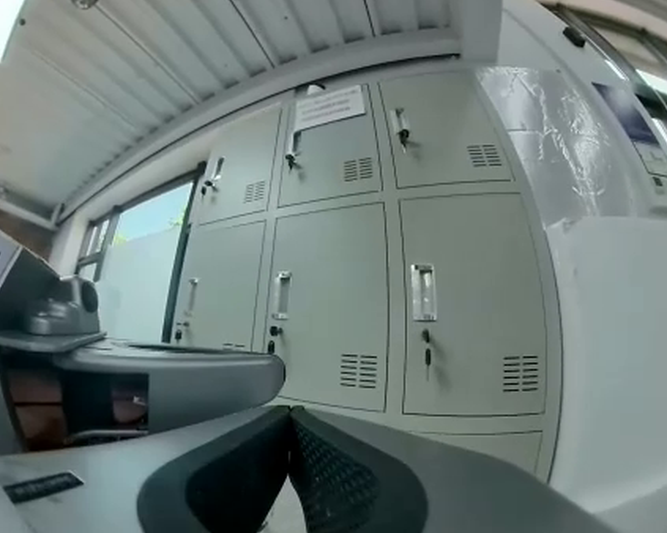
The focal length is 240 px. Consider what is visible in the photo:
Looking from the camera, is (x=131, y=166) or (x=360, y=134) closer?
(x=360, y=134)

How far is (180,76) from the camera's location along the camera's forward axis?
132.9 centimetres

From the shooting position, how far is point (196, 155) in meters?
1.803

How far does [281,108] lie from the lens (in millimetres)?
728

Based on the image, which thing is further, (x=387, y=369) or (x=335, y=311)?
(x=335, y=311)

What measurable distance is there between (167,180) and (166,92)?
3.043ft

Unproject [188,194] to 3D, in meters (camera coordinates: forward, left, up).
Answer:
(1.985, 1.363, 0.721)

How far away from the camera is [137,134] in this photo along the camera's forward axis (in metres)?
1.732

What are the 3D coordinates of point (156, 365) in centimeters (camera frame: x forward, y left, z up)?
(7.0, 6.6, -3.7)

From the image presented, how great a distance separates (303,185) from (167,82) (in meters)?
1.880

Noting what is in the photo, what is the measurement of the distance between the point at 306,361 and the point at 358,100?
0.713 m

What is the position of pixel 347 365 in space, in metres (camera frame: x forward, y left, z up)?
(0.425, -0.030, -0.183)

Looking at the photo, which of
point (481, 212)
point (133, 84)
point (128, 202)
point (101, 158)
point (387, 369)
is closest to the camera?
point (387, 369)

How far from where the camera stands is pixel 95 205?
2247 millimetres

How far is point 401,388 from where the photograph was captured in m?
0.388

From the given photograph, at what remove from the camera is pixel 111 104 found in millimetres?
1335

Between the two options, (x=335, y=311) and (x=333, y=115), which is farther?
(x=333, y=115)

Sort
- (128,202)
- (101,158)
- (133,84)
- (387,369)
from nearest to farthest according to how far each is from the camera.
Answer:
(387,369) → (133,84) → (101,158) → (128,202)

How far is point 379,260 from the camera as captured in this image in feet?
1.558

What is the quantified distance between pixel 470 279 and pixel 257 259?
17.89 inches

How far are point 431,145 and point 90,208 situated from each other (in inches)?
159.34

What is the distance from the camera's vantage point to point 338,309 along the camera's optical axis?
0.464 metres

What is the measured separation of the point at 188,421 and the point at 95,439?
0.041 metres
